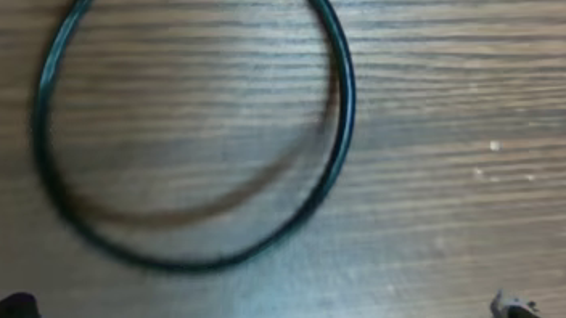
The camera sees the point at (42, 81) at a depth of 151 millimeters.
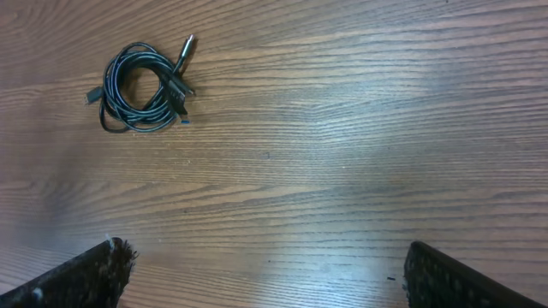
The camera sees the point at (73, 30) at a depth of 418 millimeters.
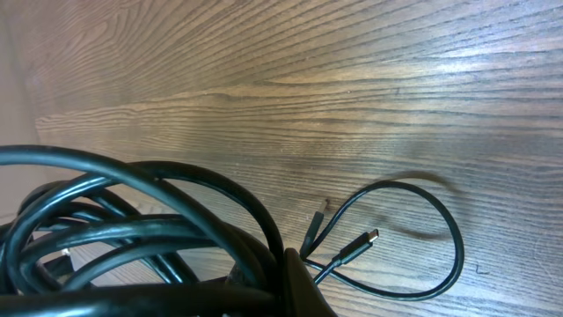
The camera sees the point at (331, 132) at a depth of 243 millimeters.
